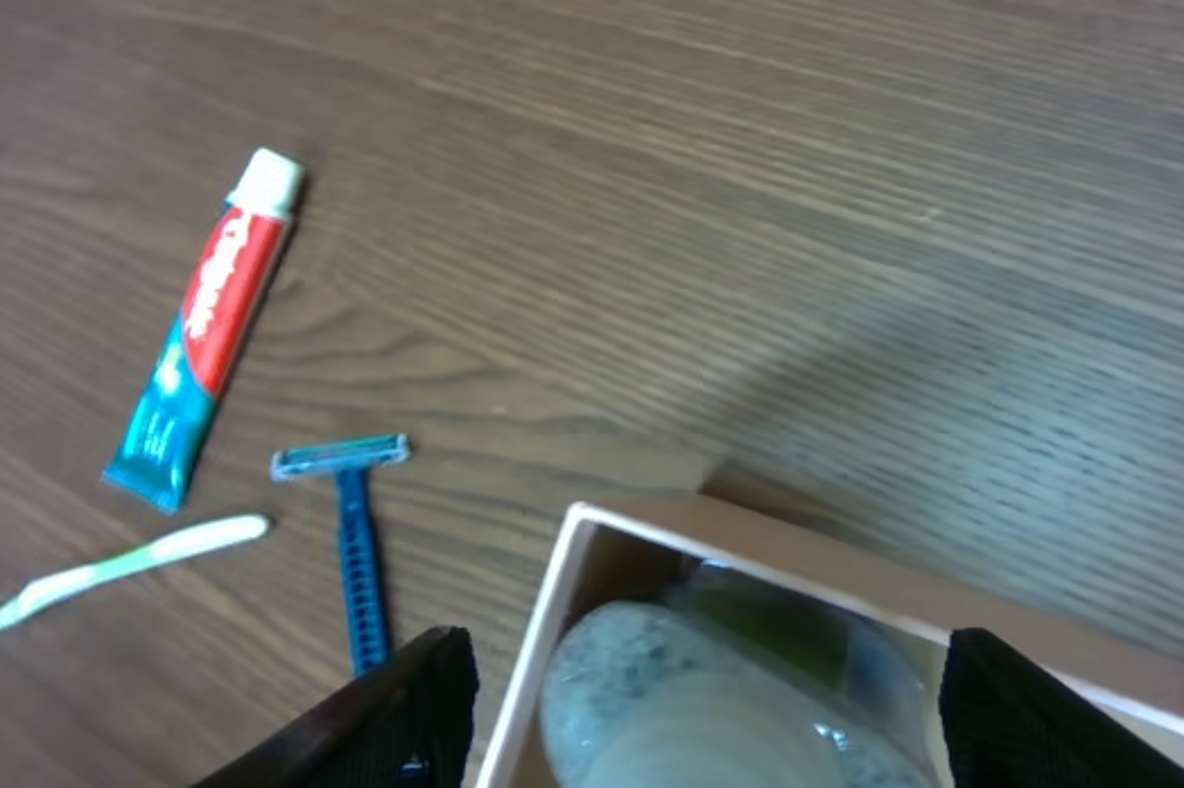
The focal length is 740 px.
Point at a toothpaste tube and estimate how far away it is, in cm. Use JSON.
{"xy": [152, 463], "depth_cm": 28.6}
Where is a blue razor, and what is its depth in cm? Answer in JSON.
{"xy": [344, 459], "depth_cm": 26.8}
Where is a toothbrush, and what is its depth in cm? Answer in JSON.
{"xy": [229, 531], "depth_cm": 27.9}
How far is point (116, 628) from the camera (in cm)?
29.6
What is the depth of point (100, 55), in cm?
33.2
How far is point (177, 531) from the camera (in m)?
0.294
